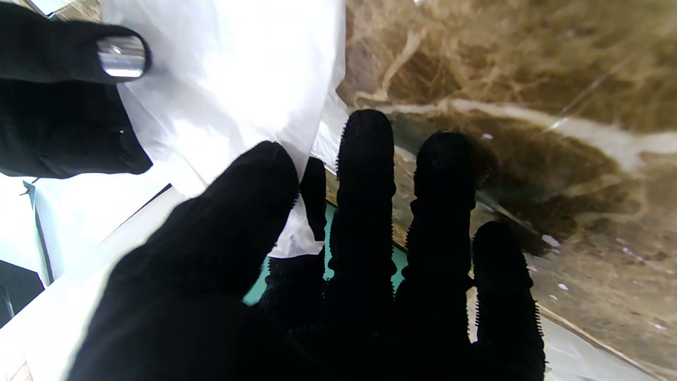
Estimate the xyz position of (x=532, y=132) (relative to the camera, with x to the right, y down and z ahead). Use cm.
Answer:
(5.1, -1.7, 7.7)

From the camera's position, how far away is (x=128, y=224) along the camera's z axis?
0.95m

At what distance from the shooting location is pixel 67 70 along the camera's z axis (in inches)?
4.09

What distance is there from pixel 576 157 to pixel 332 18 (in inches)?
3.12

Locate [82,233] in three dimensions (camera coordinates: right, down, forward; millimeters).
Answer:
(-1538, 224, 1690)

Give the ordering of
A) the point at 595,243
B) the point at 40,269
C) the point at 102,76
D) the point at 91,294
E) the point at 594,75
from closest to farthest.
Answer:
the point at 594,75, the point at 595,243, the point at 102,76, the point at 91,294, the point at 40,269

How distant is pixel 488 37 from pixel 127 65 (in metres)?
0.13

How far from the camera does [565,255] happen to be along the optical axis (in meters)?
0.11

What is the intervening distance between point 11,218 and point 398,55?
3394mm

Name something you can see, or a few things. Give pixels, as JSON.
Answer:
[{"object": "white sheet", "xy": [227, 89]}]

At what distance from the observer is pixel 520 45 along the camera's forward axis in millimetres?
62

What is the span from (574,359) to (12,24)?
0.914 feet

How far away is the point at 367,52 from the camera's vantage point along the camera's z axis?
0.09 meters

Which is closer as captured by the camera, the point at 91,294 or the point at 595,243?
the point at 595,243

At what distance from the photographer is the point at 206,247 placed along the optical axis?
0.06 m

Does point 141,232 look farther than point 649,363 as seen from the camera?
Yes

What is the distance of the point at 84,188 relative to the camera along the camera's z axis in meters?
1.98

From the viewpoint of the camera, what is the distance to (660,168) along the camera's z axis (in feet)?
0.20
